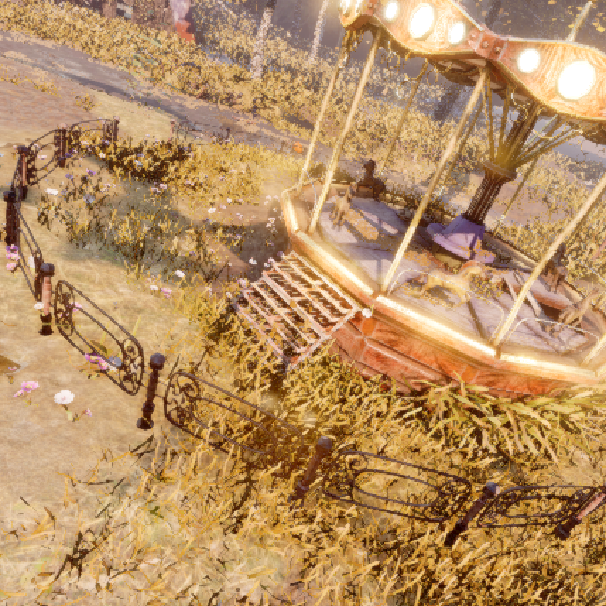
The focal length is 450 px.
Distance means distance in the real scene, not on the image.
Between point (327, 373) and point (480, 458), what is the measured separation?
9.27ft

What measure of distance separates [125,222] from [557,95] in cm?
795

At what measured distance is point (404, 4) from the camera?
603 cm

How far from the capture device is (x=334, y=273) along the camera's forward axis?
7427 millimetres

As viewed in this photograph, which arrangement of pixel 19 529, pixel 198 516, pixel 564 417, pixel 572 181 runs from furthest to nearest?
1. pixel 572 181
2. pixel 564 417
3. pixel 198 516
4. pixel 19 529

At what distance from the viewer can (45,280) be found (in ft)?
19.0

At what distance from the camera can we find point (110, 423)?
5.28 m

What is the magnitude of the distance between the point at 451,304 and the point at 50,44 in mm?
24233

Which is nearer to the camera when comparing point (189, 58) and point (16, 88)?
point (16, 88)

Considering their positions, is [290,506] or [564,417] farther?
[564,417]

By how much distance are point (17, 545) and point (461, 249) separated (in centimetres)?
840

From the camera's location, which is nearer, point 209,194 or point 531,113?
point 531,113

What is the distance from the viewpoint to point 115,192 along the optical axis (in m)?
10.3

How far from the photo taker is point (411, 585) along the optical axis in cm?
465

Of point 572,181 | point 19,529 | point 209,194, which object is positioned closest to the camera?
point 19,529

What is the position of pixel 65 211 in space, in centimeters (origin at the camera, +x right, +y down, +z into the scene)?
(-437, -167, 890)

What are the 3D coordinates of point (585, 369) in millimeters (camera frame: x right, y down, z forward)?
(4670, 1104, 7071)

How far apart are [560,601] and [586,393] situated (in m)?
4.33

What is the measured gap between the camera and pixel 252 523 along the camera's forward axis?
458cm

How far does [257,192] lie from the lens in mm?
12715

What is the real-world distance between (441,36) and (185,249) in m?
6.27

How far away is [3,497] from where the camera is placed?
167 inches

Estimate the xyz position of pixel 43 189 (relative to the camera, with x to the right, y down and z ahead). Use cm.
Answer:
(-505, -217, 943)
